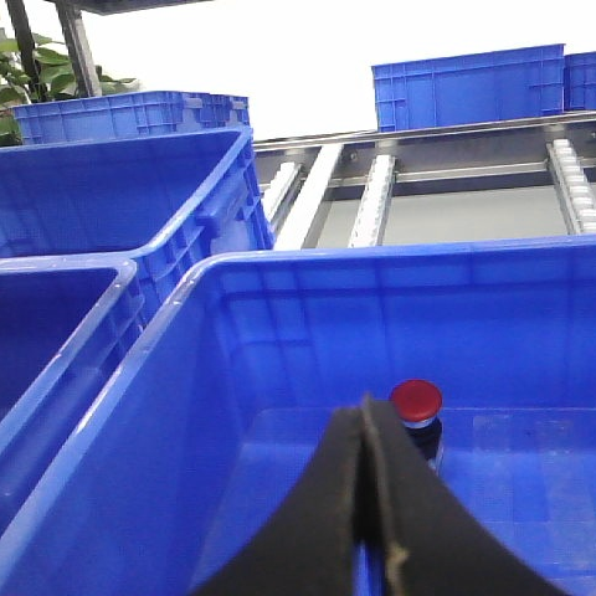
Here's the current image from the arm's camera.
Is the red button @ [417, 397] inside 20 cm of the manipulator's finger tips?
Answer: no
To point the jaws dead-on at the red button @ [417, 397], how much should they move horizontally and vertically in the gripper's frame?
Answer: right: 4.3 cm, down: 16.1 cm
